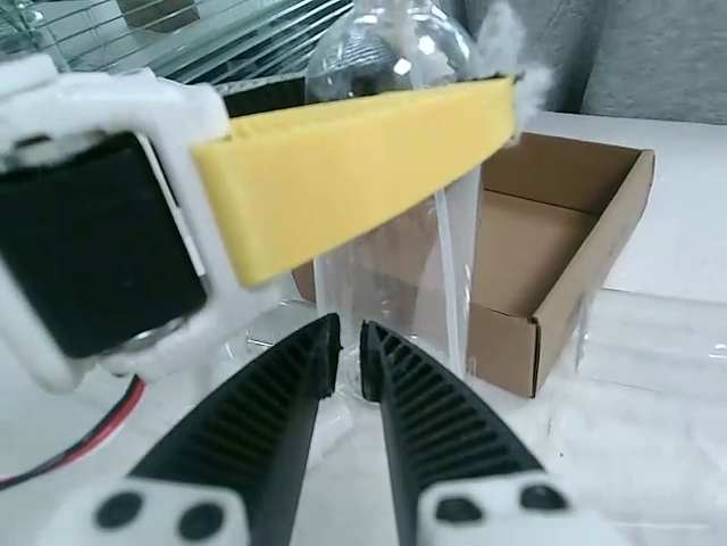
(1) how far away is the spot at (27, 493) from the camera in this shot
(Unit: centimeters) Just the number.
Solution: 25.6
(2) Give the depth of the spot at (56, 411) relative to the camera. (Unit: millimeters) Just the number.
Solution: 293
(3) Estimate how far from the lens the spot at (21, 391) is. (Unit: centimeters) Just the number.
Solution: 30.8
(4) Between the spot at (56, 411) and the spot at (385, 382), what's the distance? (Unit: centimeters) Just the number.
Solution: 26.3
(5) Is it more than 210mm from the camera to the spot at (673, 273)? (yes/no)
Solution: Yes
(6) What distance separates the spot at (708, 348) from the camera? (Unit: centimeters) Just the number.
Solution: 26.4
